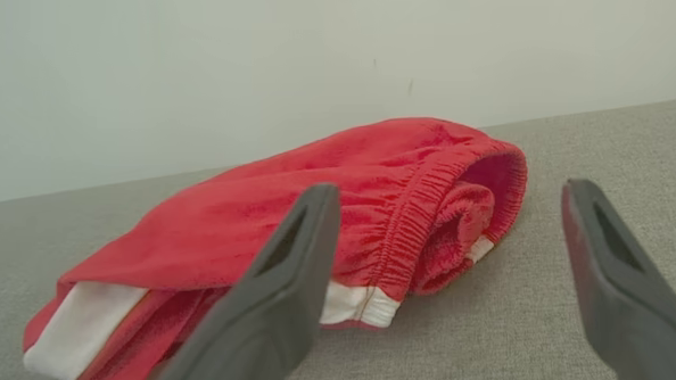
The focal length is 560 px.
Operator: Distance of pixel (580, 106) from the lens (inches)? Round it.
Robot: 23 in
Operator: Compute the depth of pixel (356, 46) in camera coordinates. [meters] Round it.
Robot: 0.64 m
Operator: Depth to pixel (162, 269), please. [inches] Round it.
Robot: 9 in
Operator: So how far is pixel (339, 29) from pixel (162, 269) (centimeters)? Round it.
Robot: 46 cm
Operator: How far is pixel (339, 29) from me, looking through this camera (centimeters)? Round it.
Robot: 63 cm
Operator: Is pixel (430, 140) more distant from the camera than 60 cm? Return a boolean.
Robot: False
